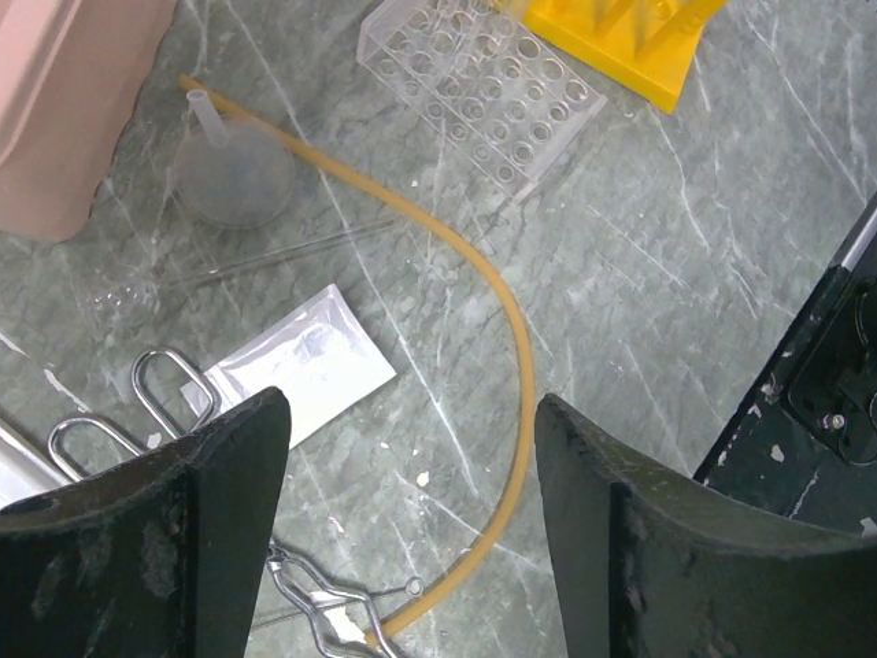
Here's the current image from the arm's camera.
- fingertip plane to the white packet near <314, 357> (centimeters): 10.5
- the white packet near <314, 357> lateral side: left
